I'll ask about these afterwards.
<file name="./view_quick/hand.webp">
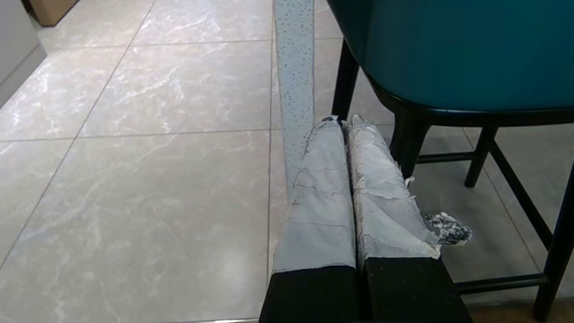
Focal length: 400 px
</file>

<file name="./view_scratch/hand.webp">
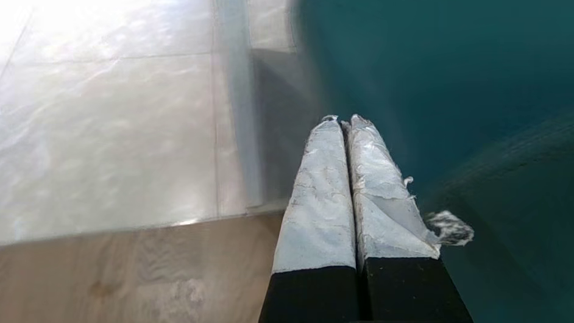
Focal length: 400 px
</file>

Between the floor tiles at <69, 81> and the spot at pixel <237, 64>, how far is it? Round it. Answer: Straight line: 0.8 m.
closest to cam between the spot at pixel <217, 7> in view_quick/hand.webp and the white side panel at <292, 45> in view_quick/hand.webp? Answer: The white side panel at <292, 45> in view_quick/hand.webp is closest.
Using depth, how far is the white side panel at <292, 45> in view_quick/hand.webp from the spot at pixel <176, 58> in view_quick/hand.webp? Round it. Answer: They're about 1.3 m apart.
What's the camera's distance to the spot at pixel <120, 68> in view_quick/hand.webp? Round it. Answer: That's 1.6 m.
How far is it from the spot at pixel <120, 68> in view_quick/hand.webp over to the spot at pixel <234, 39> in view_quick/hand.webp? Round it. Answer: Estimated: 0.5 m.
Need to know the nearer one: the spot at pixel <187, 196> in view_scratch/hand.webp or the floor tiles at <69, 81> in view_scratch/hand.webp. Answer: It looks like the spot at pixel <187, 196> in view_scratch/hand.webp is nearer.
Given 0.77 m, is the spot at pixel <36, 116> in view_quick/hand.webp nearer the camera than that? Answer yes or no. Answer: no
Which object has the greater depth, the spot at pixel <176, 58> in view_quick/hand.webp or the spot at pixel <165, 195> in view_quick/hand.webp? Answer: The spot at pixel <176, 58> in view_quick/hand.webp, it's more distant.
